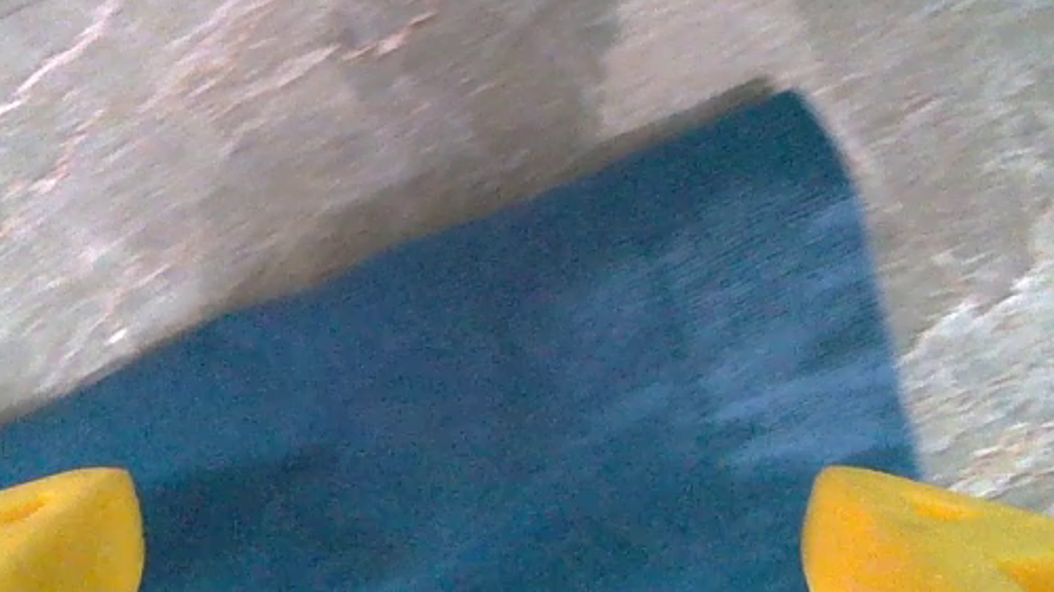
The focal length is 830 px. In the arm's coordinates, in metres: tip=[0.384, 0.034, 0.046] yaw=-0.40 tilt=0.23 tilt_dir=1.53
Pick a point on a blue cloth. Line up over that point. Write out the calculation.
Blue cloth: pixel (499, 468)
Going straight down, the gripper lands at: (487, 390)
Gap right in the picture ≈ 0.001 m
Gap up in the picture ≈ -0.014 m
Picture right, in the arm's axes = (cos(yaw), sin(yaw)) = (cos(-0.40), sin(-0.40)) = (0.921, -0.389)
Picture up, in the arm's axes = (-sin(yaw), cos(yaw)) = (0.389, 0.921)
Move = gap right × picture right + gap up × picture up = 0.001 × (0.921, -0.389) + (-0.014) × (0.389, 0.921) = (-0.005, -0.013) m
Target = tip + move = (0.384, 0.034) + (-0.005, -0.013) = (0.379, 0.021) m
Distance to move = √((-0.005)² + (-0.013)²) = 0.014 m
Lined up before moving (within 0.02 m)? 0.014 < 0.02, so yes
